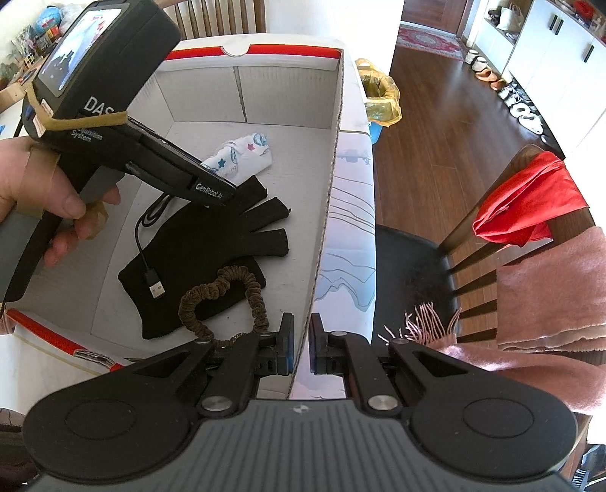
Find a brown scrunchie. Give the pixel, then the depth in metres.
<224, 302>, 0.217 meters
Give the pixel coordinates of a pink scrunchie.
Not in view
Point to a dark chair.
<412, 265>
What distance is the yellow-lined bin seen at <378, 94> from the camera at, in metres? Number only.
1.072
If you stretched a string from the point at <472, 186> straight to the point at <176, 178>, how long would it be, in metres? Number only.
1.368
